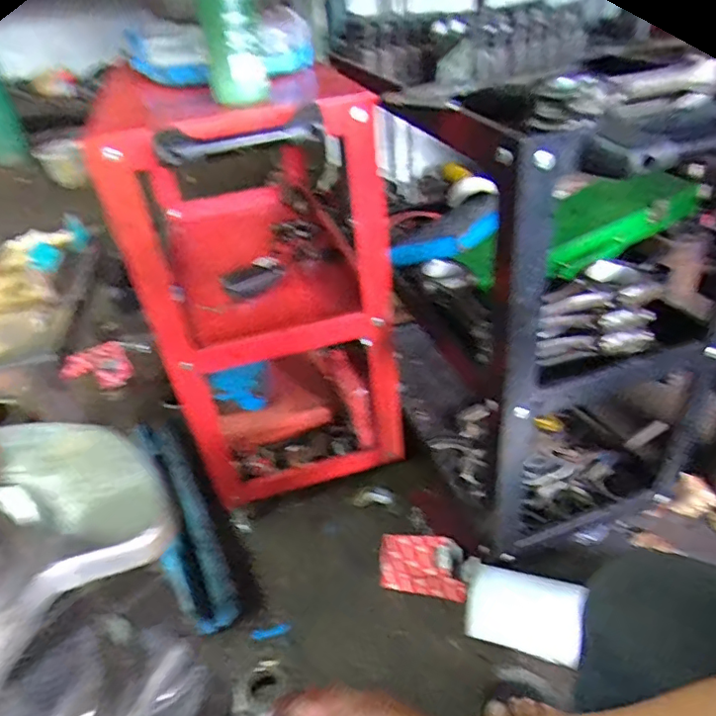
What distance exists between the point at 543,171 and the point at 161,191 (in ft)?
3.246

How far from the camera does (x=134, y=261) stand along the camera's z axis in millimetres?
697

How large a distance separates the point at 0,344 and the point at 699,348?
47.70 inches

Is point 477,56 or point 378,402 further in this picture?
point 378,402

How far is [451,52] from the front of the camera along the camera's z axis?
77.1 cm

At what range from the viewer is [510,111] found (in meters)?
0.599

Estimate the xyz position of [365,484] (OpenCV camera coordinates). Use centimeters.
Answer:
(1.4, 23.6, 103.0)

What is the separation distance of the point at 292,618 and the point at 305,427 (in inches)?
13.47

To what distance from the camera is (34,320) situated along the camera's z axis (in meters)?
1.067

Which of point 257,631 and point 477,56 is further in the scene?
point 257,631

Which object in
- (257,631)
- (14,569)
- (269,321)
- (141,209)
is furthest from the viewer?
(269,321)

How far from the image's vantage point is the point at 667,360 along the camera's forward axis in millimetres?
745

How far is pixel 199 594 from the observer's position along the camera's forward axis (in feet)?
2.836

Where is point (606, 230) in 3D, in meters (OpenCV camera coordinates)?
(0.404, -0.207, 0.896)

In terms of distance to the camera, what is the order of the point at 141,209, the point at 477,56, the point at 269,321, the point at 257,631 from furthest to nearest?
1. the point at 269,321
2. the point at 257,631
3. the point at 477,56
4. the point at 141,209

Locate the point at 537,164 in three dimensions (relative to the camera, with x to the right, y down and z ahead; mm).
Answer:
(159, -171, 489)

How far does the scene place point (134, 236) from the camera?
679 millimetres

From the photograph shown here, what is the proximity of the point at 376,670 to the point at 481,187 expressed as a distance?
873mm

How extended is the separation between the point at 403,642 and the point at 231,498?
0.364 meters

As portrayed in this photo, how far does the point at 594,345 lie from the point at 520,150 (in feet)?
1.101

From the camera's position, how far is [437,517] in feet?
3.236

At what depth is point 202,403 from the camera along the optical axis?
2.735 feet
